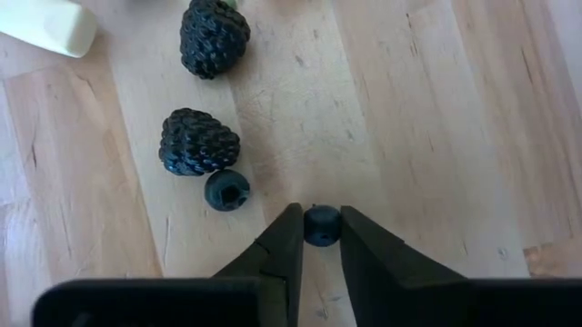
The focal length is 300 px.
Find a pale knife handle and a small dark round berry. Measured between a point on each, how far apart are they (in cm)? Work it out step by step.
Pale knife handle: pixel (50, 22), depth ≈ 10.1 cm
Small dark round berry: pixel (320, 225), depth ≈ 10.0 cm
Offset across the image ≈ 11.6 cm
Depth offset = 10.1 − 10.0 = 0.1 cm
Straight-line distance = √(offset across the image² + depth offset²) = √(11.6² + 0.1²) = 11.6 cm
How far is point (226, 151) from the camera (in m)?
0.10
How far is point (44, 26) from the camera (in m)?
0.10
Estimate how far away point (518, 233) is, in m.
0.11
